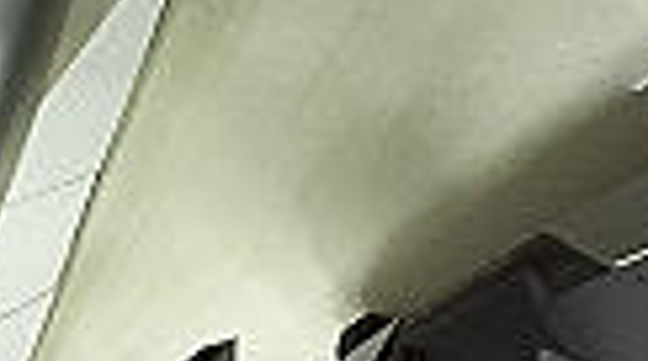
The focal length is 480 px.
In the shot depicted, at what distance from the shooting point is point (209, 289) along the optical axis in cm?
115.5

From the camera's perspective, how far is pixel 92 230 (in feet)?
4.25

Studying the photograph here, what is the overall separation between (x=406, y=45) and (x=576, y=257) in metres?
0.38

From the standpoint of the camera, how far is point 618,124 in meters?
0.57

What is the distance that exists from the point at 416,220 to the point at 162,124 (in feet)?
1.87

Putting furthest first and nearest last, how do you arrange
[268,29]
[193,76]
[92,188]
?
[92,188] → [193,76] → [268,29]

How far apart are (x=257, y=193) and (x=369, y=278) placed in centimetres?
26.9

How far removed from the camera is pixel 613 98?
56.5 cm

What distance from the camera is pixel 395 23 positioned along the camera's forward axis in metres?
0.67

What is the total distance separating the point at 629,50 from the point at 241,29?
572 mm

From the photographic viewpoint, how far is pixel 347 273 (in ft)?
2.94

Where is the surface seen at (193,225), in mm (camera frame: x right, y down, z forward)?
(-292, 100, 1082)

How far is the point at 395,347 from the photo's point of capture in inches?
23.62

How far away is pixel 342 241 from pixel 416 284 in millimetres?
149

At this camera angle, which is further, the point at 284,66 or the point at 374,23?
the point at 284,66

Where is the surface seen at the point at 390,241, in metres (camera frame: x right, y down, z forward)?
(0.111, 0.102, 0.812)

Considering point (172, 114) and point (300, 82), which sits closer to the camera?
point (300, 82)

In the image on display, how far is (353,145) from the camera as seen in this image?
783 mm

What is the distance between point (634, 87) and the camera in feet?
1.80

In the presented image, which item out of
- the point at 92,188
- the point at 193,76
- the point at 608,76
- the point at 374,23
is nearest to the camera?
the point at 608,76

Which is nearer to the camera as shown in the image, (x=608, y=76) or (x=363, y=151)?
(x=608, y=76)

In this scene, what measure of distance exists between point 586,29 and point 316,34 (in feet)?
1.24

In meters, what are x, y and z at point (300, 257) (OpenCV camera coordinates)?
(-0.047, 0.151, 0.953)
